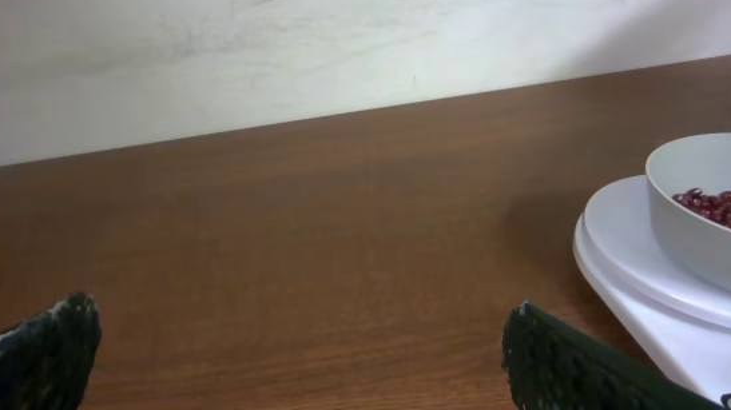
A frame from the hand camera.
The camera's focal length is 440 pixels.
How far must the arm move sideways so the gripper is aligned with the bowl near (692,162)?
Answer: Right by 25.5 centimetres
Is the scale near (675,310) less than 37 centimetres from where the fingers end? Answer yes or no.
Answer: Yes
How far to go forward till I'm level with the bowl near (692,162)?
Answer: 18.9 centimetres
